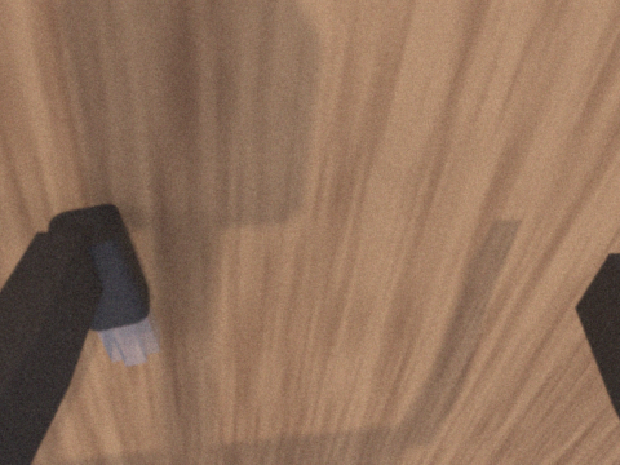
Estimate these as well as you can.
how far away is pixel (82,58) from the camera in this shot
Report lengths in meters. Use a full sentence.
The range from the camera to pixel (82,58) is 0.094 m.
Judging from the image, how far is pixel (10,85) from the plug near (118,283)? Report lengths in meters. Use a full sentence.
Measured point to point, pixel (10,85) and the plug near (118,283) are 0.042 m apart.
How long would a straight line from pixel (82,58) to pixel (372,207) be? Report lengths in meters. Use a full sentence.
Going straight from pixel (82,58) to pixel (372,207) covers 0.070 m.
